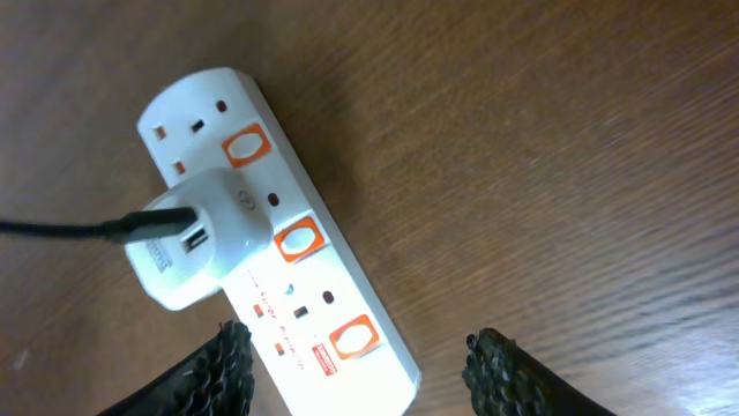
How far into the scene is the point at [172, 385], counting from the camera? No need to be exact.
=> Somewhere near 6 centimetres.
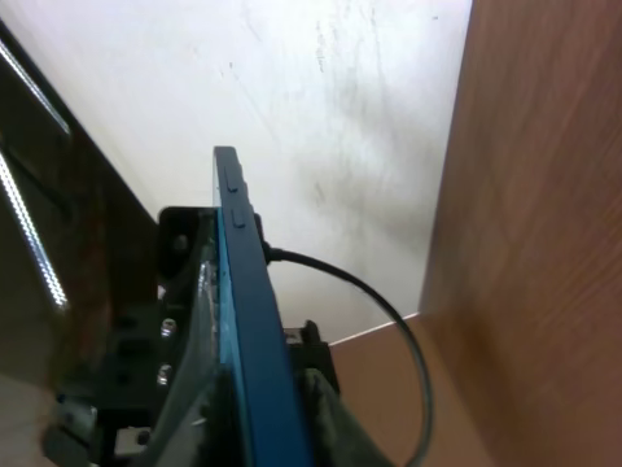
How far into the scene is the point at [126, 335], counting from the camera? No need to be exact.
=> Somewhere near 18 centimetres.
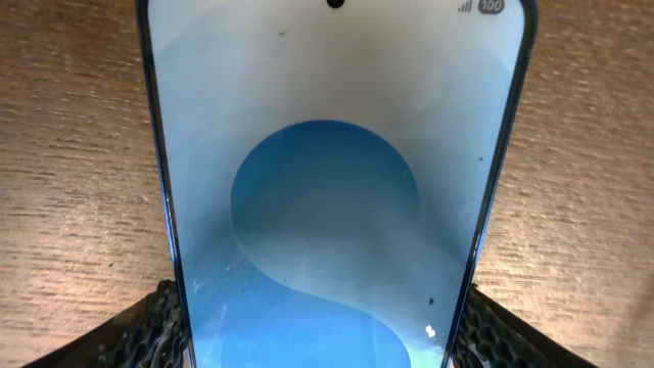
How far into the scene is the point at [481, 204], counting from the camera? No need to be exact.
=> Somewhere near 8 centimetres.
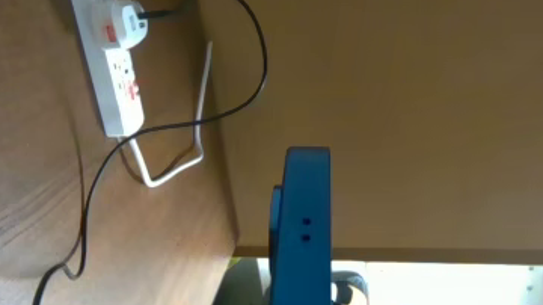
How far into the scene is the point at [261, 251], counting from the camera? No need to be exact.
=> Somewhere near 107 centimetres.
